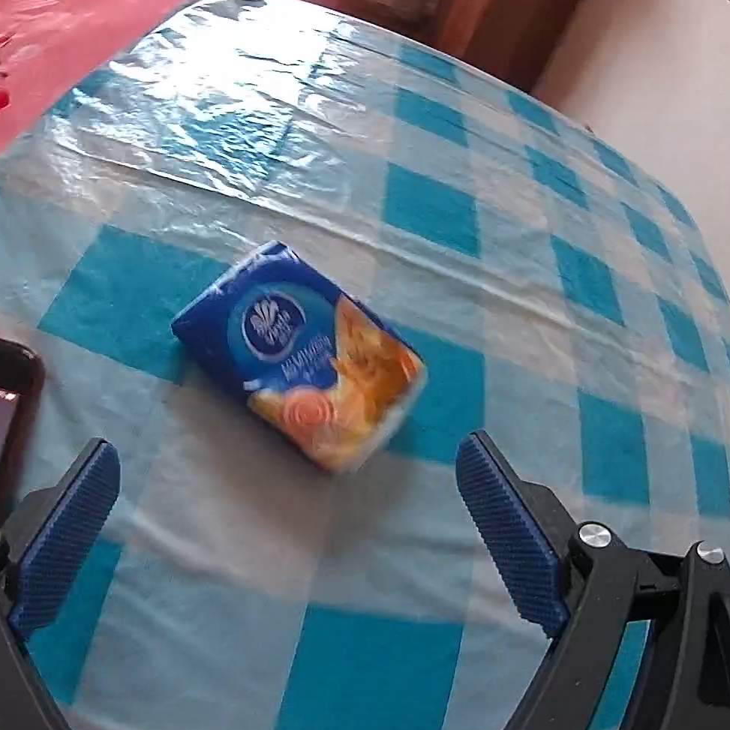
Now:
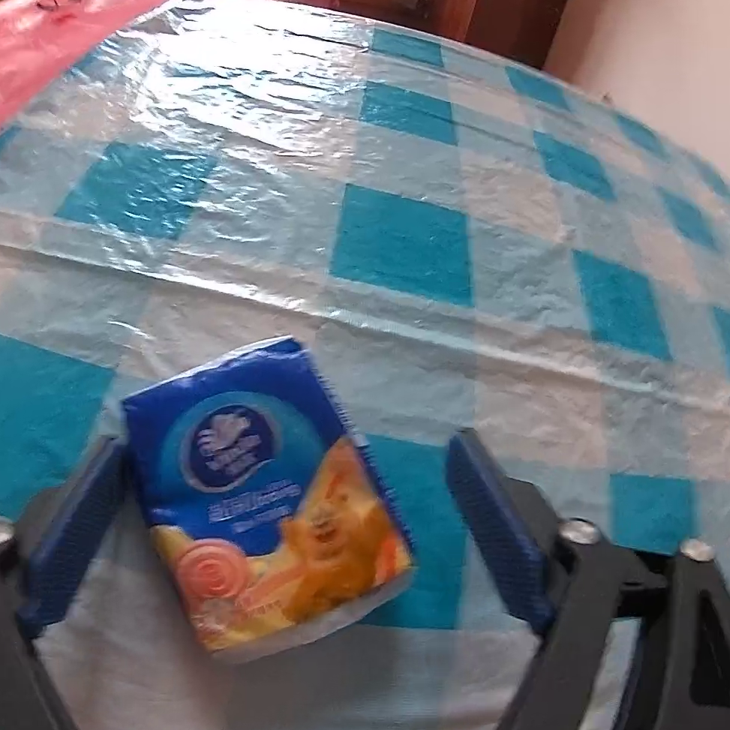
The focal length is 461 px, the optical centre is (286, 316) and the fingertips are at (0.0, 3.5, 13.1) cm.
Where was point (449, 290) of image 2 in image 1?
[463, 245]
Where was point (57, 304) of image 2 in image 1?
[175, 212]
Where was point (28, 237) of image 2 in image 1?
[141, 161]
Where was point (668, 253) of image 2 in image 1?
[626, 251]
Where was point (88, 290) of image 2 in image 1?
[202, 206]
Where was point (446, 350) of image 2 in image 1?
[462, 283]
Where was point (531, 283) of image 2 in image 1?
[519, 252]
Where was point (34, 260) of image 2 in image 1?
[150, 179]
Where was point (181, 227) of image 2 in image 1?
[270, 172]
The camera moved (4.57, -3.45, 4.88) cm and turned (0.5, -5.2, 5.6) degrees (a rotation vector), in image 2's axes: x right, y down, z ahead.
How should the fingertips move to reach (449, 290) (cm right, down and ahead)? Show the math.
In image 1: (463, 245)
Lens distortion: too large to triangulate
Depth by eye ~ 16.8 cm
Right of the camera ~ 6.2 cm
Down from the camera ~ -1.0 cm
Offset = (right, down, depth) - fingertips = (6.2, -1.0, 16.8) - (0.0, 3.5, 13.1) = (6.2, -4.5, 3.7) cm
Between the fingers? no
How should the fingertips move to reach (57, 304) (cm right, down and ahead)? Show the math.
In image 1: (175, 212)
Lens distortion: too large to triangulate
Depth by eye ~ 14.7 cm
Right of the camera ~ -8.0 cm
Down from the camera ~ -0.4 cm
Offset = (right, down, depth) - fingertips = (-8.0, -0.4, 14.7) - (0.0, 3.5, 13.1) = (-8.0, -3.9, 1.6) cm
Between the fingers? no
